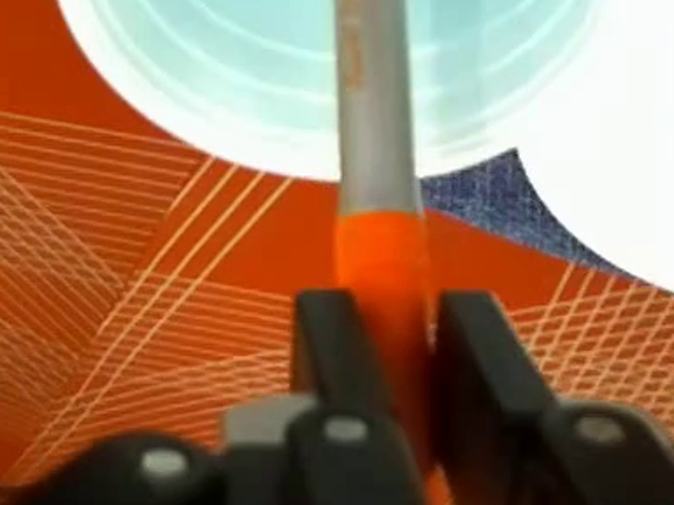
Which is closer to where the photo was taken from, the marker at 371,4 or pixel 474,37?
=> marker at 371,4
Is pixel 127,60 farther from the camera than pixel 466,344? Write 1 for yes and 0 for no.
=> 1
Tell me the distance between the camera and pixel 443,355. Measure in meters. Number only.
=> 0.166
